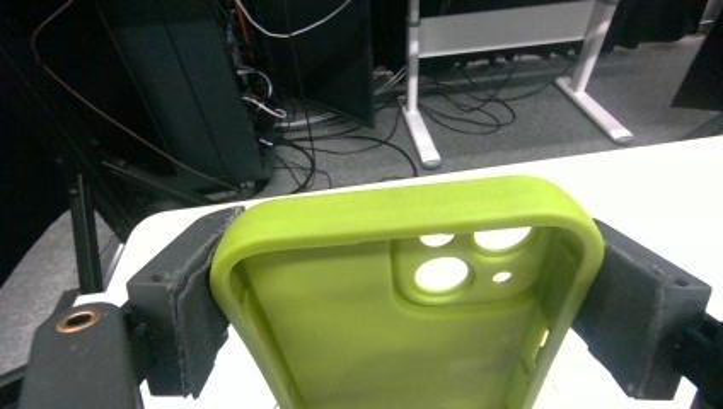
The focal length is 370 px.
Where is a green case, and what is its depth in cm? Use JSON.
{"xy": [365, 338], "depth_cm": 8.7}
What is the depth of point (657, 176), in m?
0.33
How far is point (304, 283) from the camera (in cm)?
7.6
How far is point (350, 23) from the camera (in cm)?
116.2
